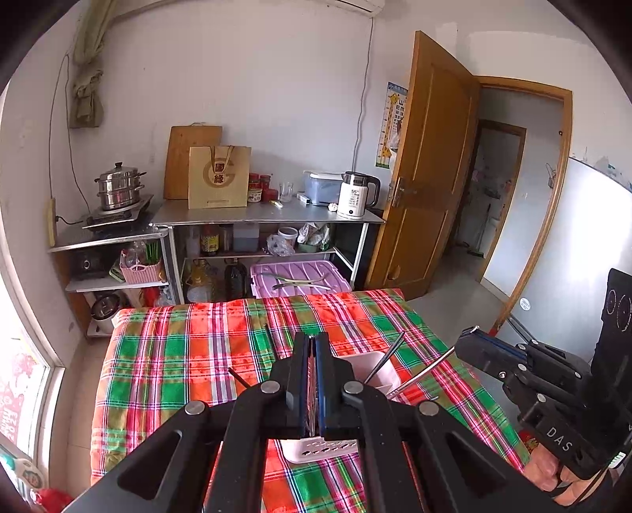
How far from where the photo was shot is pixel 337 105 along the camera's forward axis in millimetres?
1274

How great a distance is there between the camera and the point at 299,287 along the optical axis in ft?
4.324

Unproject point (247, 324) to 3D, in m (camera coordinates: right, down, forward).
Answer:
(-0.143, 0.105, 0.512)

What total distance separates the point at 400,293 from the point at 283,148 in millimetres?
1119

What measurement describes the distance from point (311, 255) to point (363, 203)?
0.541 metres

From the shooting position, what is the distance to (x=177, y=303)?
3.724ft

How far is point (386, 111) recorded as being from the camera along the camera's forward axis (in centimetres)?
138.7

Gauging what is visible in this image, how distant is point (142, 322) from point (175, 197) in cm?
101.9

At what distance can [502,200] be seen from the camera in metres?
2.808

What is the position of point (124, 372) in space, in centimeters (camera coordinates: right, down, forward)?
(-35.7, 18.2, 32.8)

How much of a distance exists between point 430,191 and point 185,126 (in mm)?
1544

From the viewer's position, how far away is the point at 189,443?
4.9cm

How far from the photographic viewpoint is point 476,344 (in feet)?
0.403

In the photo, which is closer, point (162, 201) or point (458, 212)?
point (162, 201)

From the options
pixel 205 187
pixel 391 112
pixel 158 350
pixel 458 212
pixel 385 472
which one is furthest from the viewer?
pixel 458 212

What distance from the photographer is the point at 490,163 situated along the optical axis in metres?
2.559

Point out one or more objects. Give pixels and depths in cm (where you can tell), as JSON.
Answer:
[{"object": "white perforated utensil holder", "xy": [390, 375], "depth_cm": 29.6}, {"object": "white kettle", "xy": [358, 193], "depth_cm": 116.7}, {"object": "wooden door", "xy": [431, 178], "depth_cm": 131.8}, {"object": "purple bin", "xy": [296, 276], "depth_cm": 141.4}, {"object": "metal chopstick", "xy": [424, 372]}, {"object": "steamer pot", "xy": [119, 186], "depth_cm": 82.1}]

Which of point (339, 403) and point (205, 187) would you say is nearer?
point (339, 403)
